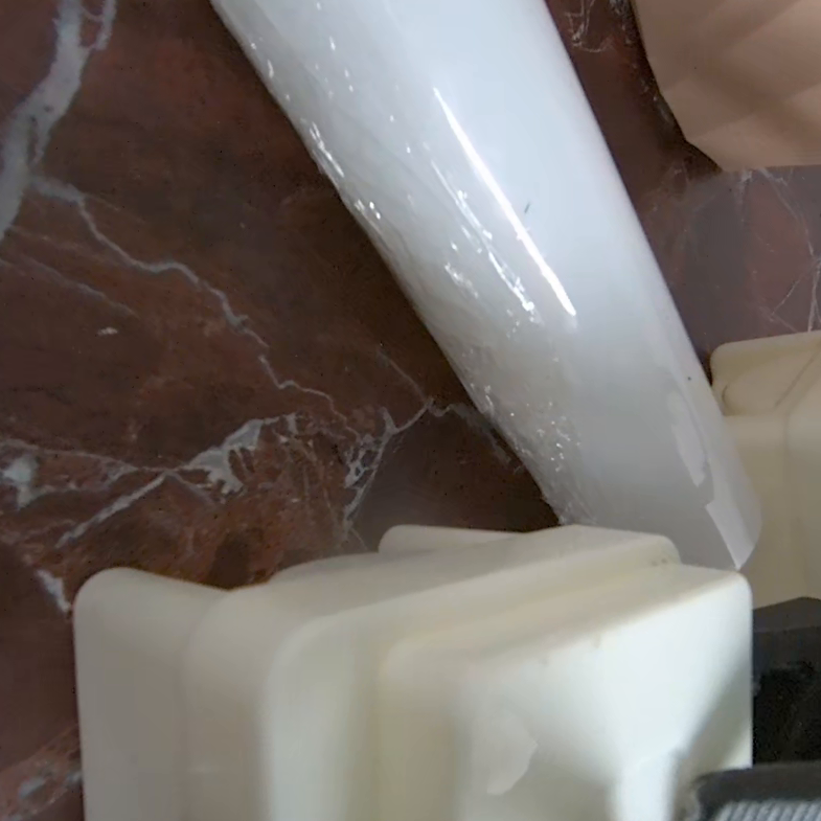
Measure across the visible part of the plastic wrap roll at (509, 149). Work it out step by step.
True span ≈ 5.2 cm
Opposite edges: (373, 239), (585, 100)
Span in pixels = √((585 − 373)² + (239 − 100)²) = 254 px
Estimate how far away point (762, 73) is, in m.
0.235
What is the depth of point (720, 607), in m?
0.110
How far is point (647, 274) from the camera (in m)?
0.171
